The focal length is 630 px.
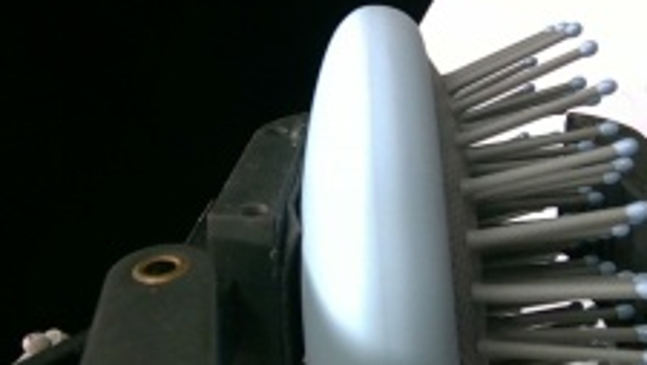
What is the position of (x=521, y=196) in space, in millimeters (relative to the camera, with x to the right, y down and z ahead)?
(28, 2, 85)

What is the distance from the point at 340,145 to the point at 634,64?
0.353 meters

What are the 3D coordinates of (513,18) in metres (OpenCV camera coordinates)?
(0.148, -0.128, 0.468)

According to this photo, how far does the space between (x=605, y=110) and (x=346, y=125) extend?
0.341m

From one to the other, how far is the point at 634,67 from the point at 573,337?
1.122ft

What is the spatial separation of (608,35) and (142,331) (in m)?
0.402

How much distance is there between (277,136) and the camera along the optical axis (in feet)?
0.318

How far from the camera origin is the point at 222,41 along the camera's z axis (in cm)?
119.5

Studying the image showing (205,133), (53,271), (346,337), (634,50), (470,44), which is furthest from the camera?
(205,133)

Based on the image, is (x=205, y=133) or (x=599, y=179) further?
(x=205, y=133)

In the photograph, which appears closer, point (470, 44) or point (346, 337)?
point (346, 337)

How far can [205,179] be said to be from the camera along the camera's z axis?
1.247 meters

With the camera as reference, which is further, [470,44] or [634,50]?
[470,44]

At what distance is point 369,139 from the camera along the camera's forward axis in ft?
0.248

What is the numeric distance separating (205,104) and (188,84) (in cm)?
5.1

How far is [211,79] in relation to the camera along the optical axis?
1202mm

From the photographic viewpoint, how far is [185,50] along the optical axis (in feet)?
3.805

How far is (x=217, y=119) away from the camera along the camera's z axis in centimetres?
123.0

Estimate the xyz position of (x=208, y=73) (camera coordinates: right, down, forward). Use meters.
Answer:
(-0.216, -0.208, 1.197)

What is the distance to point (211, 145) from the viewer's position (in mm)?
1237

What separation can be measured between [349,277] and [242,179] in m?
0.023

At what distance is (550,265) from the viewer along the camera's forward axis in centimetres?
8.2

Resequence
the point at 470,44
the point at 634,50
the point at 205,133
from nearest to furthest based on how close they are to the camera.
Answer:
1. the point at 634,50
2. the point at 470,44
3. the point at 205,133
